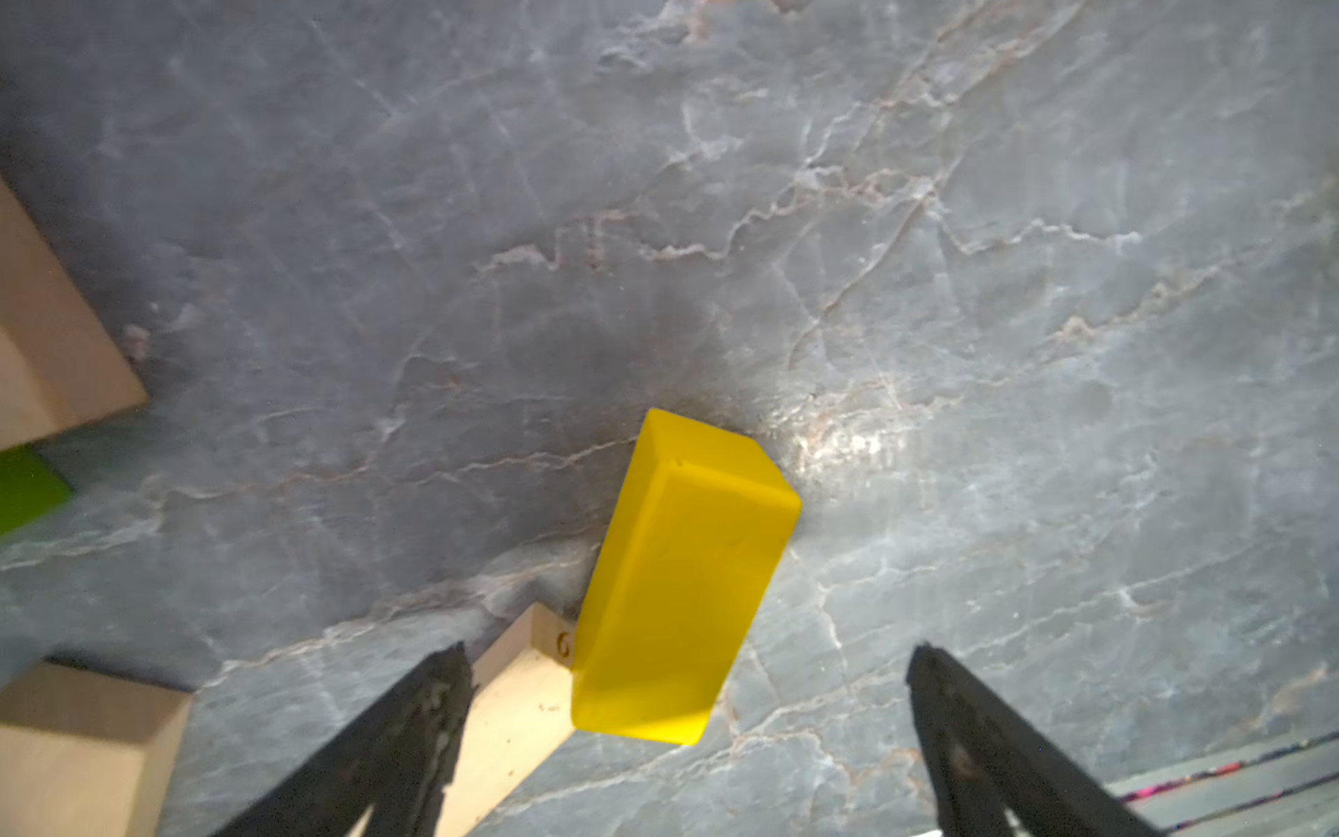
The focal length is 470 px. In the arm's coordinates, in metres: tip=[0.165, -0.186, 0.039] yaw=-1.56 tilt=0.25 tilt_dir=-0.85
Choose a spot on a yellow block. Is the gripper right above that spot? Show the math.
Yellow block: pixel (708, 503)
Where the gripper would land: (675, 678)
Error right in the image ≈ 0.006 m
Error up in the image ≈ 0.037 m
Image right, in the arm's axes = (cos(yaw), sin(yaw)) = (cos(-1.56), sin(-1.56)) = (0.011, -1.000)
Image up, in the arm's axes = (-sin(yaw), cos(yaw)) = (1.000, 0.011)
Move = error right · image right + error up · image up = 0.006 · (0.011, -1.000) + 0.037 · (1.000, 0.011) = (0.037, -0.006) m
Target = tip + move = (0.165, -0.186) + (0.037, -0.006) = (0.202, -0.192) m
Distance to move = √(0.037² + (-0.006)²) = 0.037 m
Lined up (within 0.02 m)? 0.037 ≥ 0.02, so no
